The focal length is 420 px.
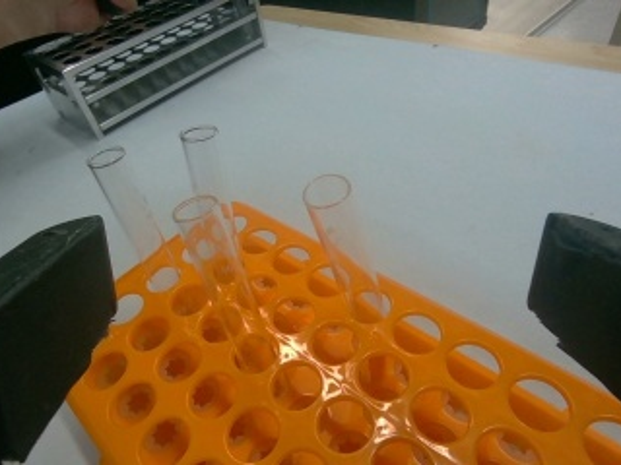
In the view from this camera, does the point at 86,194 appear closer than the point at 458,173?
No

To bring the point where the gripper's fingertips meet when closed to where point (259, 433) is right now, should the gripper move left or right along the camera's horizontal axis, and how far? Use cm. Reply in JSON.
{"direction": "left", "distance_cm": 2.2}

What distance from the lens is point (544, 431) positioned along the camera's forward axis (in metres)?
0.139

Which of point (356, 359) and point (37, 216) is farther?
point (37, 216)

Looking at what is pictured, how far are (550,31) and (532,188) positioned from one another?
2.244 m

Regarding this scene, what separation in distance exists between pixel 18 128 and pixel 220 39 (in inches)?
9.89

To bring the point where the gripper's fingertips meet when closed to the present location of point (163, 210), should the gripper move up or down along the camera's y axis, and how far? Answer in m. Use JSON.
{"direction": "up", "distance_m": 0.024}

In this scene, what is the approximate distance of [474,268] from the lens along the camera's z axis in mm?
242

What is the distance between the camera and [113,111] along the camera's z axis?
1.373ft

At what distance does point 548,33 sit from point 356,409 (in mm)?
2409

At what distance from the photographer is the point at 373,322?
172mm

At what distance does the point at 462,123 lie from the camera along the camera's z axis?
0.348m

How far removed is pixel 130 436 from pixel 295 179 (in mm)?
217

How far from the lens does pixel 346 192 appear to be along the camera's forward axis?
128 mm

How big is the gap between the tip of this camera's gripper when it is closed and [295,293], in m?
0.075

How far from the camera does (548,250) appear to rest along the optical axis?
0.080 meters

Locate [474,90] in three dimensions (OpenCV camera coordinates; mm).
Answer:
(145, -127, 381)

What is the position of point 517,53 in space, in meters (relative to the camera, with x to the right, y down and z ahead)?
(0.222, -0.194, 0.463)

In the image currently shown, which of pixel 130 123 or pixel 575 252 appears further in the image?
pixel 130 123

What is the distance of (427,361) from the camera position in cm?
15.5

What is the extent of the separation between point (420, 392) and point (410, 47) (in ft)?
1.362

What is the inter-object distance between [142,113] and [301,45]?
0.686 ft

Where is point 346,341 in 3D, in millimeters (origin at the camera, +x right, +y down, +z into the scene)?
(14, 44, 170)

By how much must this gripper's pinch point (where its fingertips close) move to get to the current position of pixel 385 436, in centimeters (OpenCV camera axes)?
(2.1, 6.1, 2.7)

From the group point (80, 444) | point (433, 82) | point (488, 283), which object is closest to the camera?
point (80, 444)

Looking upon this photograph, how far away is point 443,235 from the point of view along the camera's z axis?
0.263 meters

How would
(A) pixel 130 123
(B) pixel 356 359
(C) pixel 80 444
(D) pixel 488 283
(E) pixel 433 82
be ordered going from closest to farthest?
(B) pixel 356 359 → (C) pixel 80 444 → (D) pixel 488 283 → (E) pixel 433 82 → (A) pixel 130 123
